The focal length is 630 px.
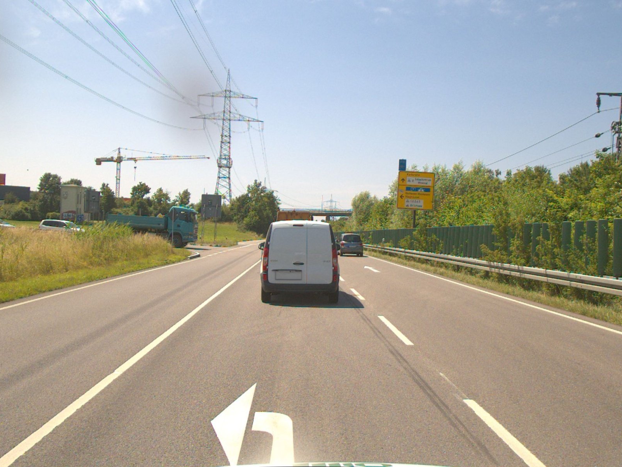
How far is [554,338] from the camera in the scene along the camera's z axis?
957cm

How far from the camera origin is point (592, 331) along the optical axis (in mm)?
10308

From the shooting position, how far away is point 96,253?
2847 cm

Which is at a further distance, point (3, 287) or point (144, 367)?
point (3, 287)

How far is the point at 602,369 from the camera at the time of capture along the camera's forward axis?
7.46 meters

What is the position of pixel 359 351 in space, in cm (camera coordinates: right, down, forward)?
(64, 149, 832)

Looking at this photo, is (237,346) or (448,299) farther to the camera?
(448,299)

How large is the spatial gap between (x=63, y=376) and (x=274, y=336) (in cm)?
347

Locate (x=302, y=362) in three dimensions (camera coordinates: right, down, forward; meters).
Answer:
(-0.10, 1.48, 7.57)

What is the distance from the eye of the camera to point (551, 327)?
10864 mm

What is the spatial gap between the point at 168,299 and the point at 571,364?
943cm

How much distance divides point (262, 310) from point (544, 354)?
5.88 meters

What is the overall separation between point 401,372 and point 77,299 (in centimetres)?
964

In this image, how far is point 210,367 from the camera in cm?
723

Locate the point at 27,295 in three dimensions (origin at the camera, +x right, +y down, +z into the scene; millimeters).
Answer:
(-6611, 1382, 14611)

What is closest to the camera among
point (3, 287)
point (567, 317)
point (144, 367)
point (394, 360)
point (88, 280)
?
point (144, 367)

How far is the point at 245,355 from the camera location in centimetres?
799

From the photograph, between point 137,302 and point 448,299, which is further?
point 448,299

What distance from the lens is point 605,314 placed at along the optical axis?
12335 mm

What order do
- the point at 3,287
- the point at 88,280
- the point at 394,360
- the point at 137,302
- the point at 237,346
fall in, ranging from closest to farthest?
1. the point at 394,360
2. the point at 237,346
3. the point at 137,302
4. the point at 3,287
5. the point at 88,280

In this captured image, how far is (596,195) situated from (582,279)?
7.21 m

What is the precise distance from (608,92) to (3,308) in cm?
2948

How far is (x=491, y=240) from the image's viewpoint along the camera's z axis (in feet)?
72.4
